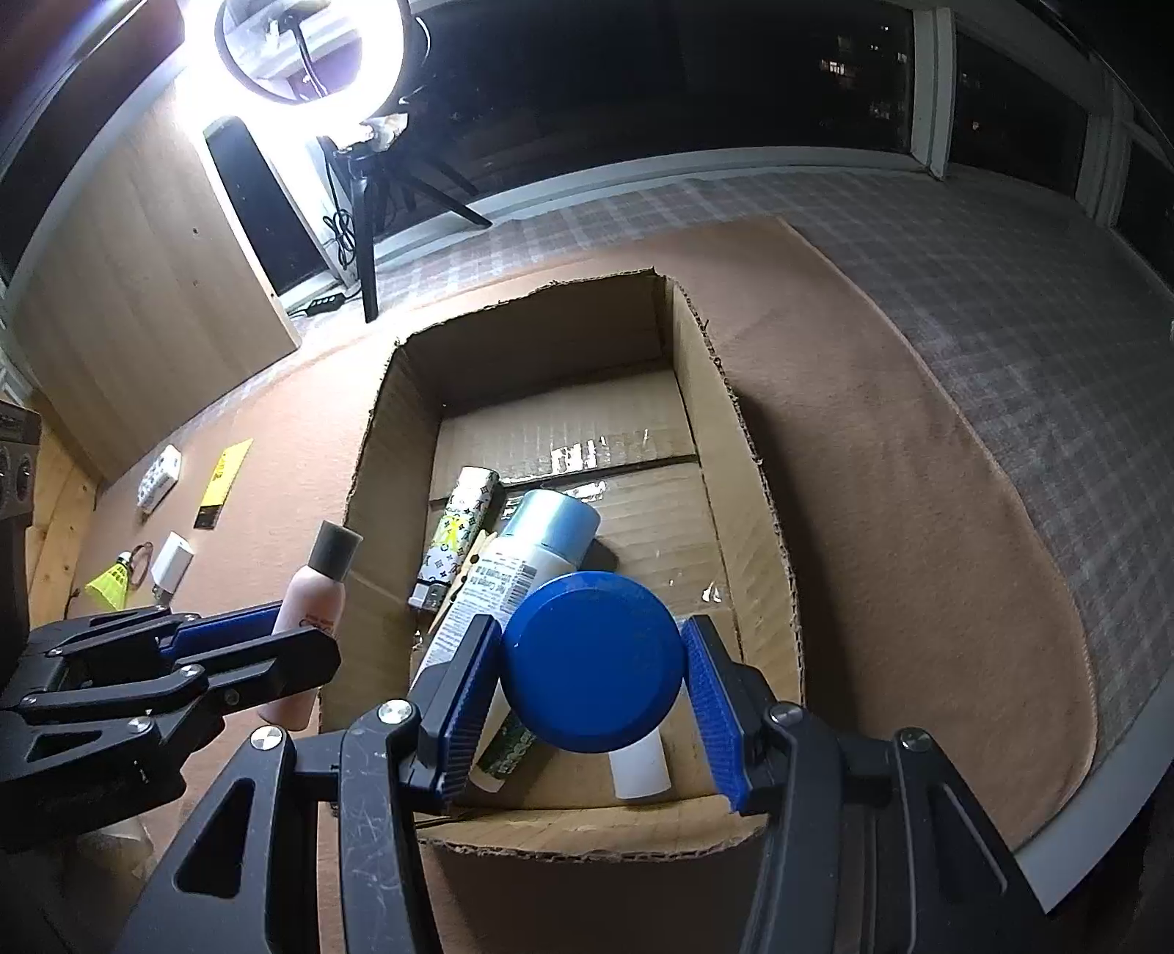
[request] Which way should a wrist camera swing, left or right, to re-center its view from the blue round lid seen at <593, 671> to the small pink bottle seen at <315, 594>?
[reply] Left.
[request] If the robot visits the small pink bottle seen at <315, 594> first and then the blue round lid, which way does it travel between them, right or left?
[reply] Right.
